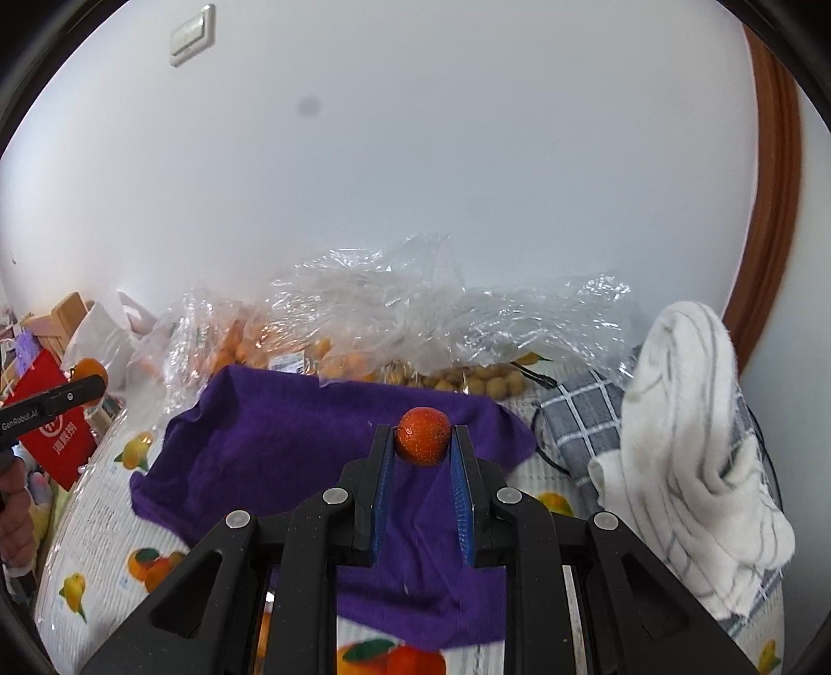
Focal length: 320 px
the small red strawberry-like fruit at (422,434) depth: 11cm.
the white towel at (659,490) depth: 17cm.
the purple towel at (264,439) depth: 30cm.
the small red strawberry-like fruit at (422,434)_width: 2cm.
